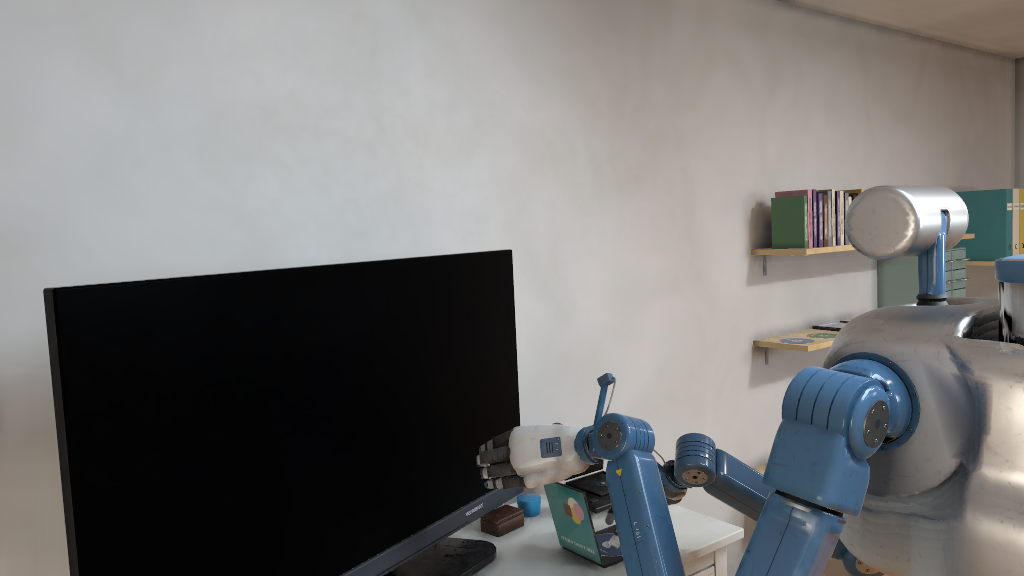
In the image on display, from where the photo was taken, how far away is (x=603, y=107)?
2240 mm

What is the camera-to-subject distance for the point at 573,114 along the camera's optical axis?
2.170 meters

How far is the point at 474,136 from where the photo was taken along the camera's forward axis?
1969 mm

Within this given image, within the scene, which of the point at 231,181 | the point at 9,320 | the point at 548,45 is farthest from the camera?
the point at 548,45

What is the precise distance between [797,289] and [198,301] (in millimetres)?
2357

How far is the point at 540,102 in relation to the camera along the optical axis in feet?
6.878

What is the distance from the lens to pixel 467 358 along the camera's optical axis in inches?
65.85

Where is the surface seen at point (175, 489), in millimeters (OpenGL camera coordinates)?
(-485, -290, -1078)

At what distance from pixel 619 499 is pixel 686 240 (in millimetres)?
1432

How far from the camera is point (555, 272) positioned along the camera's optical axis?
2.150 meters

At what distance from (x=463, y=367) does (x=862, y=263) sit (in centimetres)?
219.4

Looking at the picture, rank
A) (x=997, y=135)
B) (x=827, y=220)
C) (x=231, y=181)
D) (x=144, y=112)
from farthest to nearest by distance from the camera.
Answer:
(x=997, y=135) > (x=827, y=220) > (x=231, y=181) > (x=144, y=112)

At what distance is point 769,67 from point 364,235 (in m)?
1.728

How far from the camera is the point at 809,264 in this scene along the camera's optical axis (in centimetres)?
291.7

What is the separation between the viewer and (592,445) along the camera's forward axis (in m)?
1.273

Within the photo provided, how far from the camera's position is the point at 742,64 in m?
2.628

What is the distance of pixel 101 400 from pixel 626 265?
1.620 m

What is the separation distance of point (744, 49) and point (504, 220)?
4.001ft

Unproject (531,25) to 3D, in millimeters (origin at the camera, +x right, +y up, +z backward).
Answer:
(54, 726, -2069)

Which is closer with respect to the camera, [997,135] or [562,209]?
[562,209]

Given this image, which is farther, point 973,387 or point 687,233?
point 687,233

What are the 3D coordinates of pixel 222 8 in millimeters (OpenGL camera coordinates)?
(-611, 590, -1580)

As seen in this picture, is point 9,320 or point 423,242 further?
point 423,242
